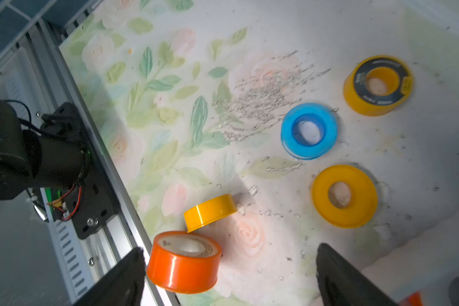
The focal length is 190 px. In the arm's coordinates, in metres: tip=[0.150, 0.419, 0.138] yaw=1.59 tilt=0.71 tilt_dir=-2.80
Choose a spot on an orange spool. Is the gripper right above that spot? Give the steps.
Orange spool: at (185, 256)
Where the gripper would land: (254, 217)
Error right in the image ~ -0.054 m
Error up in the image ~ -0.024 m
Image right, in the arm's axes = (cos(yaw), sin(yaw)) = (cos(1.59), sin(1.59)) = (-0.019, 1.000)
Image up, in the arm's axes = (-sin(yaw), cos(yaw)) = (-1.000, -0.019)
Move = error right * image right + error up * image up = -0.054 * (-0.019, 1.000) + (-0.024) * (-1.000, -0.019) = (0.025, -0.054) m
Goal = tip + move = (0.150, 0.419) + (0.025, -0.054) = (0.175, 0.365) m
Distance to move = sqrt(0.025**2 + (-0.054)**2) = 0.060 m
Lined up (within 0.02 m)? 0.060 >= 0.02, so no
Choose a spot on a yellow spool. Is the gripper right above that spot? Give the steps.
Yellow spool: at (385, 69)
Where the gripper would land: (254, 217)
Error right in the image ~ 0.138 m
Error up in the image ~ 0.142 m
Image right, in the arm's axes = (cos(yaw), sin(yaw)) = (cos(1.59), sin(1.59)) = (-0.019, 1.000)
Image up, in the arm's axes = (-sin(yaw), cos(yaw)) = (-1.000, -0.019)
Move = error right * image right + error up * image up = 0.138 * (-0.019, 1.000) + 0.142 * (-1.000, -0.019) = (-0.145, 0.135) m
Goal = tip + move = (0.150, 0.419) + (-0.145, 0.135) = (0.005, 0.554) m
Distance to move = sqrt((-0.145)**2 + 0.135**2) = 0.198 m
Lined up (within 0.02 m)? 0.198 >= 0.02, so no
